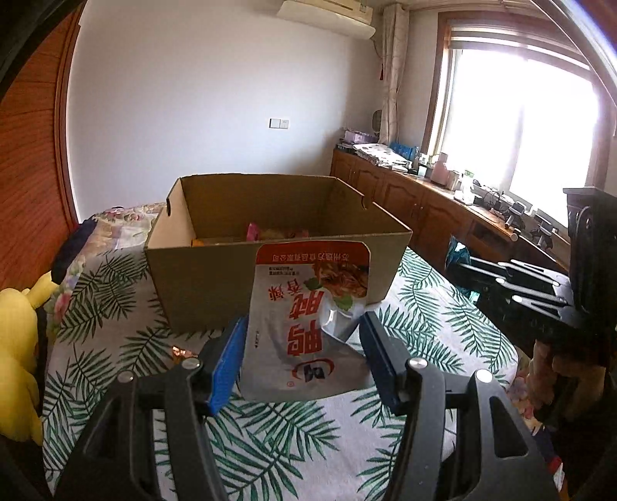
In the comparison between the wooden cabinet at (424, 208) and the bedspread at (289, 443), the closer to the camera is the bedspread.
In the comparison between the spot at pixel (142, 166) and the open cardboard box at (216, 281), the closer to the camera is the open cardboard box at (216, 281).
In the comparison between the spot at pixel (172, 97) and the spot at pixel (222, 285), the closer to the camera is the spot at pixel (222, 285).
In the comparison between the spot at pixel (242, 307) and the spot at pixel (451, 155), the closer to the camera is the spot at pixel (242, 307).
